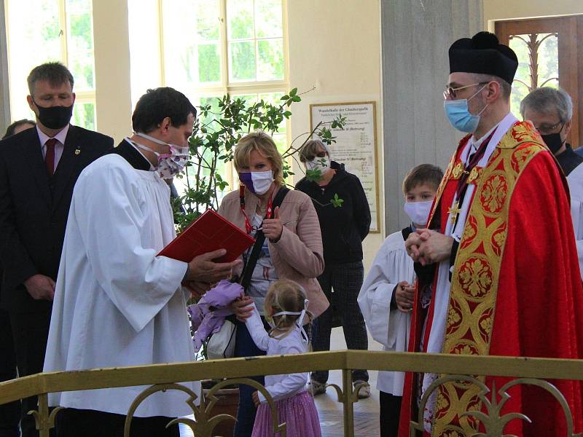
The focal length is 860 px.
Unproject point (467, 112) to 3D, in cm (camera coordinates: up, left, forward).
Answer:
(39, -65, 316)

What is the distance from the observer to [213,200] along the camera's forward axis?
18.7ft

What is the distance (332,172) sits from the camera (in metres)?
6.56

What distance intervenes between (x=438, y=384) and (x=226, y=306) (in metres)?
1.84

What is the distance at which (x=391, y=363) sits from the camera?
2.45 meters

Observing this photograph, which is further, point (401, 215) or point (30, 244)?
point (401, 215)

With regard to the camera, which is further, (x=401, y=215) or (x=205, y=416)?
(x=401, y=215)

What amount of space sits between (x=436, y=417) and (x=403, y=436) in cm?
18

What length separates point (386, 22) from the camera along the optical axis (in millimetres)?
5855

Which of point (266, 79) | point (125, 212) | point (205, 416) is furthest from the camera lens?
point (266, 79)

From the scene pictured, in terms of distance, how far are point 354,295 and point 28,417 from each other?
2930 mm

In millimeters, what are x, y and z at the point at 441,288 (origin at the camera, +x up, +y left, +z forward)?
(-261, -558, 3189)

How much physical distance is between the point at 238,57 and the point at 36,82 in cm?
778

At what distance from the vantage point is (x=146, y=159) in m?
3.21

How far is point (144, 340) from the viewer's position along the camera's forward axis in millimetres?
3045

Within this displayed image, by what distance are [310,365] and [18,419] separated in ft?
9.51

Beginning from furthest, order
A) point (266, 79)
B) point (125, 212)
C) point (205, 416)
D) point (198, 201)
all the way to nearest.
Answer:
point (266, 79) → point (198, 201) → point (125, 212) → point (205, 416)

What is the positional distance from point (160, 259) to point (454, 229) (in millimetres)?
1082

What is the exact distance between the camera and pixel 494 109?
3.19 metres

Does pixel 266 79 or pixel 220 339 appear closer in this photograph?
pixel 220 339

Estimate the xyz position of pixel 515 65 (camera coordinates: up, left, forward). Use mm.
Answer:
(586, -856, 3285)

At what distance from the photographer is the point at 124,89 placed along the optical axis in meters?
11.2

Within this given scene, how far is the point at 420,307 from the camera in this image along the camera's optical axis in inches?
130
